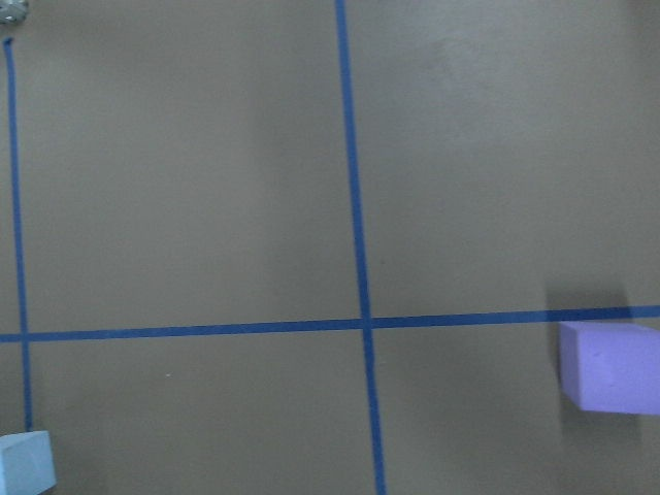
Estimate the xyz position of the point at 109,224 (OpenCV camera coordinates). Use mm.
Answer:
(-238, -25, 520)

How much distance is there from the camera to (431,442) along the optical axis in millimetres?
432

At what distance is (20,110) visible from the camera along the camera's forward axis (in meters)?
0.557

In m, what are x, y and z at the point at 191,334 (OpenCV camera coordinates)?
(-0.141, 0.090, 0.492)

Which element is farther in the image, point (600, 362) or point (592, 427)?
point (592, 427)

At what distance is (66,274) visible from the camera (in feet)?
1.735

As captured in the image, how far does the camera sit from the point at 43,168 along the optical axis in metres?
0.544

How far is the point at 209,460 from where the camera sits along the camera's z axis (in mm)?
480

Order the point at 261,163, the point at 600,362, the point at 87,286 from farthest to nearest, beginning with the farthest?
the point at 87,286, the point at 261,163, the point at 600,362

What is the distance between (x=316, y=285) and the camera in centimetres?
46.5

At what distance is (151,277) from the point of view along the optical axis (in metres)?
0.506

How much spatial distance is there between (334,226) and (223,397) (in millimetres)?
205

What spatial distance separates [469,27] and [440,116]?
87 mm

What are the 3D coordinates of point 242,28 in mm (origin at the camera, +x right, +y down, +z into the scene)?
(-90, -228, 499)

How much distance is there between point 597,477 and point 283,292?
0.318 meters

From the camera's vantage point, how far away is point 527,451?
41.4 cm

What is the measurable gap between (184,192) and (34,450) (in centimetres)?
32.3

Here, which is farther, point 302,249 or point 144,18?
point 144,18

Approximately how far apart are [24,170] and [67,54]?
0.143m

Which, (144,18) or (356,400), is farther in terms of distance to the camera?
(144,18)

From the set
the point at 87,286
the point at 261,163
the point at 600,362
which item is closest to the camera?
the point at 600,362

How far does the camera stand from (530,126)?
42.9 centimetres

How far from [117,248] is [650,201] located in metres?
0.515
